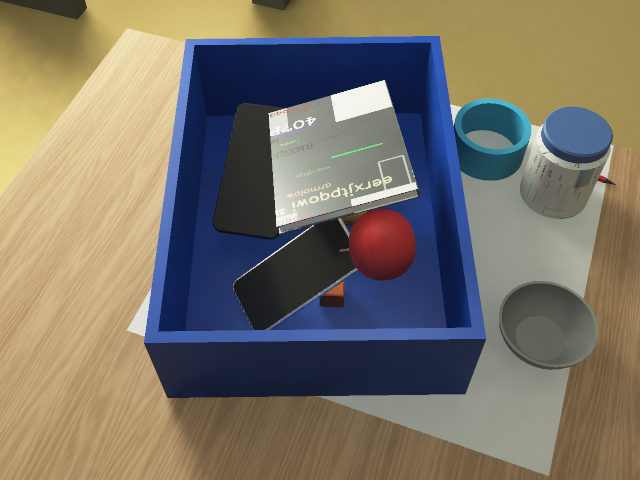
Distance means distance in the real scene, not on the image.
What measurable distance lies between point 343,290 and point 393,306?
0.060 metres

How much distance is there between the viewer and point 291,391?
0.745 metres

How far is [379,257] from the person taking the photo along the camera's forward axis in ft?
2.286

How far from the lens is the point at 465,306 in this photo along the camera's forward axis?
0.692 m

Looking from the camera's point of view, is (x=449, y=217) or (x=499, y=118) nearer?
(x=449, y=217)

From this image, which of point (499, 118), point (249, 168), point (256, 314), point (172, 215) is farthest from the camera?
point (499, 118)

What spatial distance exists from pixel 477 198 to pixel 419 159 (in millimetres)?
88

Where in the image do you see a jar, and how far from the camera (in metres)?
(566, 162), 0.802 metres

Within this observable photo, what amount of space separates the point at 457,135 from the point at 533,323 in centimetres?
24.3

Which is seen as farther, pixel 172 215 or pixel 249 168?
pixel 249 168

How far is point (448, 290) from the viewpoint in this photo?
782mm

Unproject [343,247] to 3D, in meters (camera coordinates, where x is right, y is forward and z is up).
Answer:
(0.024, 0.764, -0.008)

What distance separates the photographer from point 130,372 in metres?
0.772

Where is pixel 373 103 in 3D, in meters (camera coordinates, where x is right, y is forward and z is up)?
(0.058, 0.819, 0.149)

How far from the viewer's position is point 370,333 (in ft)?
2.169

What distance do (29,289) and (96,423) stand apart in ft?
0.605

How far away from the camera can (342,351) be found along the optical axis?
0.674 metres

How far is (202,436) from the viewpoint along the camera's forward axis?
73.2cm
